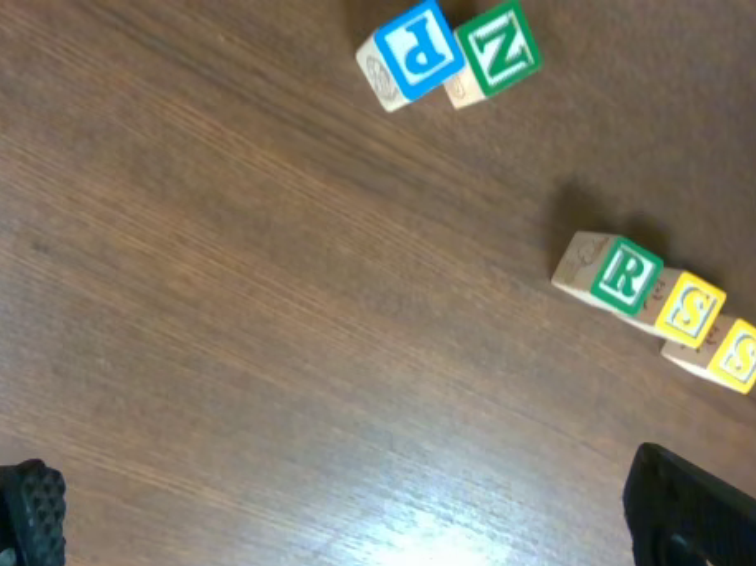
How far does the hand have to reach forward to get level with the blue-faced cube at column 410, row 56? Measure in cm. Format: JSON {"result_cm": 16.3}
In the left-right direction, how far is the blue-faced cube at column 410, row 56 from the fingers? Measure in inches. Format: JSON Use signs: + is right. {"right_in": 1.3}
